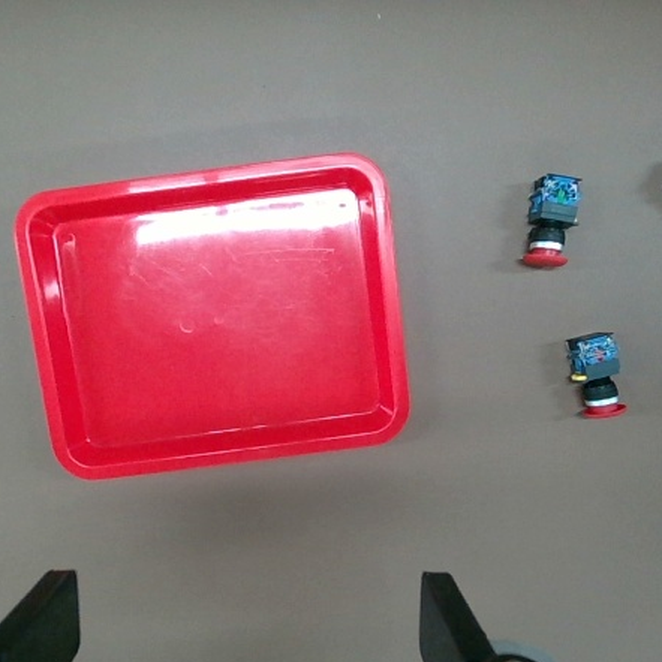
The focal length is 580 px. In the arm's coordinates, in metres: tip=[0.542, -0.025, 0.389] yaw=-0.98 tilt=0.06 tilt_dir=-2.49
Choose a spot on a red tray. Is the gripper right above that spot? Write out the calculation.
Red tray: pixel (216, 316)
Spot straight below the gripper: (275, 369)
Offset right in the image ≈ -0.054 m
Offset up in the image ≈ 0.051 m
Image right, in the arm's axes = (cos(yaw), sin(yaw)) = (cos(-0.98), sin(-0.98)) = (0.557, -0.830)
Image up, in the arm's axes = (-sin(yaw), cos(yaw)) = (0.830, 0.557)
Move = offset right × image right + offset up × image up = -0.054 × (0.557, -0.830) + 0.051 × (0.830, 0.557) = (0.012, 0.073) m
New position = tip + move = (0.542, -0.025) + (0.012, 0.073) = (0.554, 0.048) m
Length of the move = √(0.012² + 0.073²) = 0.074 m
Lined up (within 0.02 m)? 0.074 ≥ 0.02, so no
